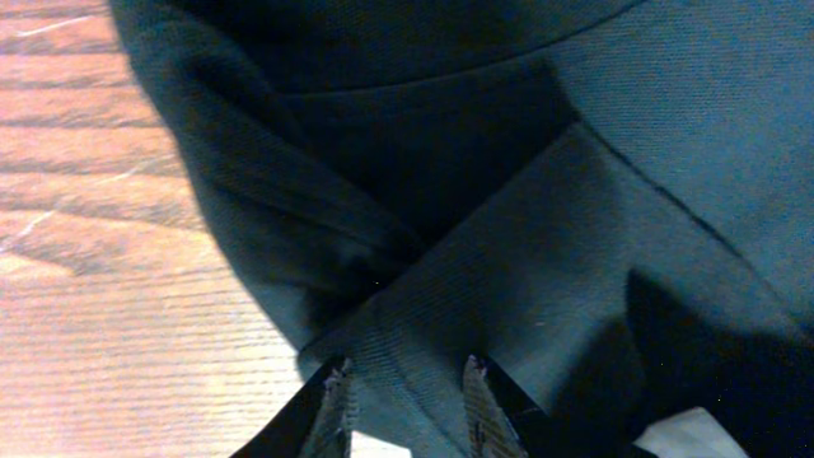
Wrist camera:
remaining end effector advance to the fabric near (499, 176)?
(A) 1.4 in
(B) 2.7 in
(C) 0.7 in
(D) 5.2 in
A
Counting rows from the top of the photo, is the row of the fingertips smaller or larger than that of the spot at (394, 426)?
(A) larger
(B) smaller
B
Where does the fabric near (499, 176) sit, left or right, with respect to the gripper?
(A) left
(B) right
B
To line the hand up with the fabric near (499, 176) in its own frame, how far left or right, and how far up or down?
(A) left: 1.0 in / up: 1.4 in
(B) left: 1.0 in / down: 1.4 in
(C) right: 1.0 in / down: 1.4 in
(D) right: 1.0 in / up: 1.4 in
D
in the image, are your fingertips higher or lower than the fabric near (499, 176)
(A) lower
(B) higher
A
